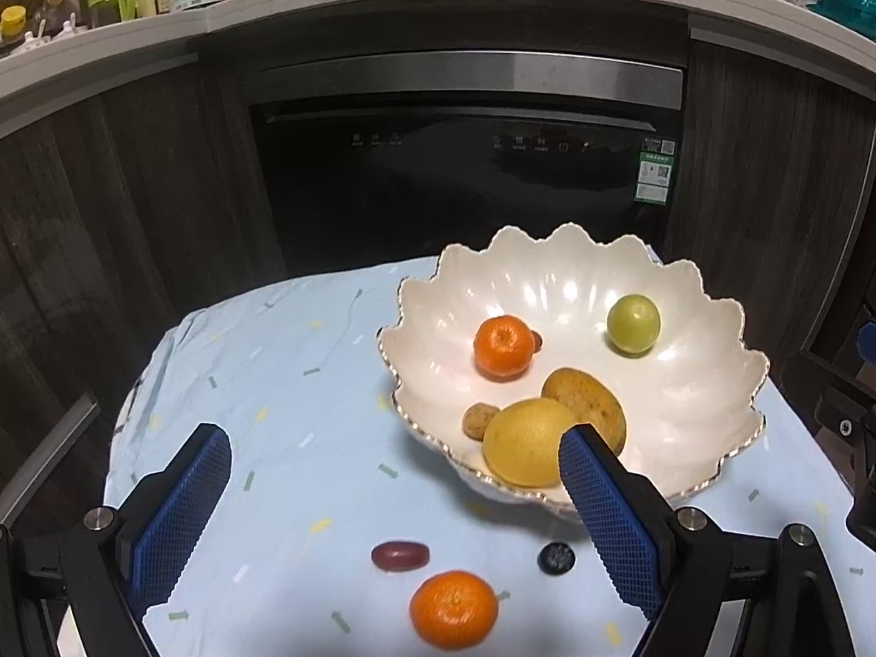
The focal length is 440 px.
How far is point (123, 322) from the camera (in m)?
0.484
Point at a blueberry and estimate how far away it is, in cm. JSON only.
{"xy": [555, 558], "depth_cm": 21.0}
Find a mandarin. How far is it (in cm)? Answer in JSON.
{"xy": [502, 347], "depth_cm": 31.7}
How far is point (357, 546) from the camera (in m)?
0.240
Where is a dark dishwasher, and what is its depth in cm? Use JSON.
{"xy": [472, 179], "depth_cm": 54.8}
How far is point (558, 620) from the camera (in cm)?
18.6
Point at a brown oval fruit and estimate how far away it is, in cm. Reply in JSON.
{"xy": [588, 399], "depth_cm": 26.2}
